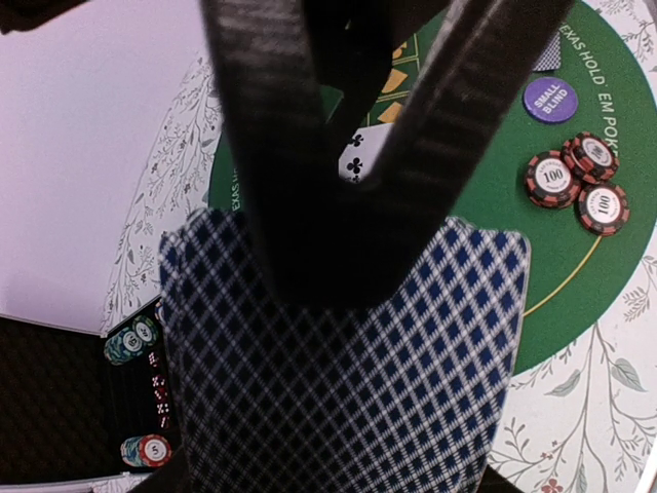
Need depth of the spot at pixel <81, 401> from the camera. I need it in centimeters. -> The camera is 34.7 centimeters from the spot at pixel <81, 401>.
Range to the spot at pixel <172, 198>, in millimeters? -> 463 millimeters, roughly.
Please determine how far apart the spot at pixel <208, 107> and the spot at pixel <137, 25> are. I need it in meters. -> It comes to 0.229 meters.
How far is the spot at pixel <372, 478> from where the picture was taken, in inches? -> I'd estimate 2.1 inches.
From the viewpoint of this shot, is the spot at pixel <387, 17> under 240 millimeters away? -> Yes.
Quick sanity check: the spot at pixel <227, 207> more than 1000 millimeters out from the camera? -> No.
